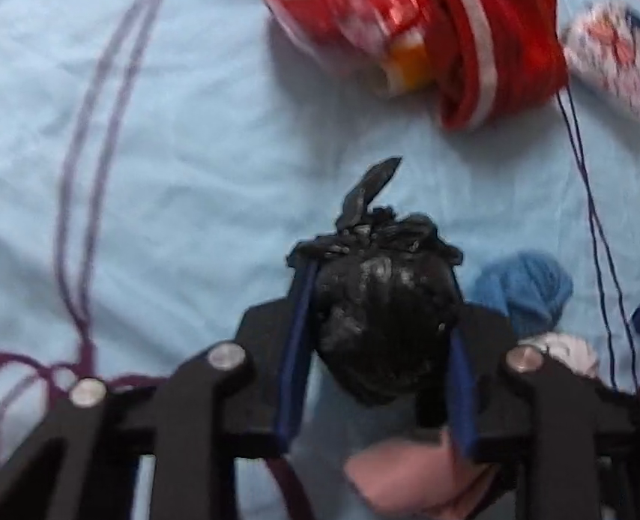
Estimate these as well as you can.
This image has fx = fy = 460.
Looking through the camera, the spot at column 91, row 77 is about 147 mm away.
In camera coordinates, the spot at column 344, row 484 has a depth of 134 mm.
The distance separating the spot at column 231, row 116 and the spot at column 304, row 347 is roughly 97 mm.
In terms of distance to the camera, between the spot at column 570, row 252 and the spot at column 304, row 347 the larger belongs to the spot at column 570, row 252.
